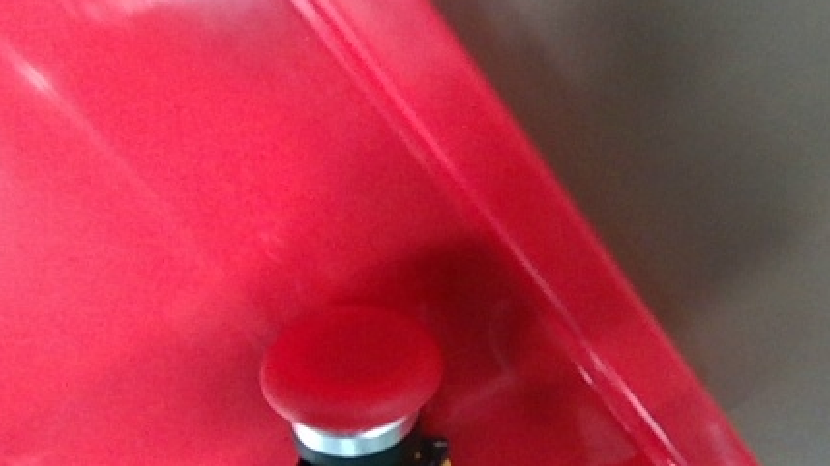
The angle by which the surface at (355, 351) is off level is 80 degrees.
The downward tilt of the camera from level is 65 degrees.
